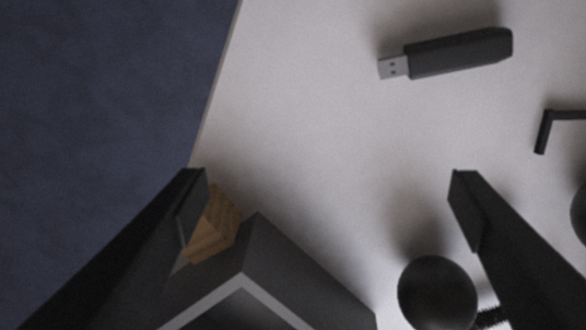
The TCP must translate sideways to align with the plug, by 1.9 inches to the right.
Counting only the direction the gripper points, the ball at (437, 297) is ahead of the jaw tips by 0.4 inches.
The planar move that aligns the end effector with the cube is 2.0 inches to the left and 1.6 inches down.
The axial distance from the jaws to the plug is 1.4 inches.
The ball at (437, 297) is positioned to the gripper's right.
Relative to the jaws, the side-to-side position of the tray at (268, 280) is 1.0 inches to the left.
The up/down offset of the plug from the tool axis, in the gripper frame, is 1.5 inches up.
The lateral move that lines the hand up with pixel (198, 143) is 2.5 inches to the left.
